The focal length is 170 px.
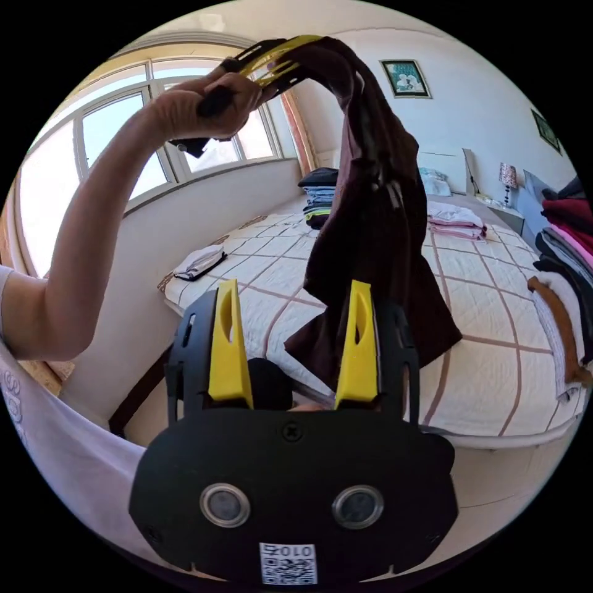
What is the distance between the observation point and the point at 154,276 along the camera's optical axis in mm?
875

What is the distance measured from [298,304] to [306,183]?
60.3 cm

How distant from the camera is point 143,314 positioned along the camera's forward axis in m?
0.86

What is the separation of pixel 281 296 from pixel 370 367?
0.39 m

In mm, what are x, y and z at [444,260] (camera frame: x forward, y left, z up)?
(400, -442, 128)

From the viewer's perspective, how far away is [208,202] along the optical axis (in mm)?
1069

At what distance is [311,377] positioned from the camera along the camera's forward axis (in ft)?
1.06

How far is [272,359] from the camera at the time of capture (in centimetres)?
37.1

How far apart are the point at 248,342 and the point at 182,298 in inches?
18.17

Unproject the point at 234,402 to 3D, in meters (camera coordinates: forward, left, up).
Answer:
(0.058, 0.025, -0.039)

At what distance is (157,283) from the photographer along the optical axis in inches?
35.56

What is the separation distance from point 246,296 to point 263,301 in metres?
0.07

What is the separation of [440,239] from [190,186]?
4.889ft

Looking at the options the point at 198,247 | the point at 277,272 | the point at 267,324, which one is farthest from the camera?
the point at 198,247

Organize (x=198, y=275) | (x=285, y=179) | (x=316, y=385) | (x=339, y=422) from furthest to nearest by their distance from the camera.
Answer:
(x=285, y=179) → (x=198, y=275) → (x=316, y=385) → (x=339, y=422)

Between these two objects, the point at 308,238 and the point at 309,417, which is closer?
the point at 309,417

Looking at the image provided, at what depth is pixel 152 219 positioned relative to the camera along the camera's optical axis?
0.79 m

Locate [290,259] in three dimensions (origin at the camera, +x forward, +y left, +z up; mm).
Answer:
(598, 25, 153)

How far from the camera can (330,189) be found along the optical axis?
24.99 inches

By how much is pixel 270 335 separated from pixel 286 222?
0.86 metres

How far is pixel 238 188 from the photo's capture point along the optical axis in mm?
1230

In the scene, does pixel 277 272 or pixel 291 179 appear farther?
pixel 291 179

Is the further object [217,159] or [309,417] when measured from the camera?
[217,159]
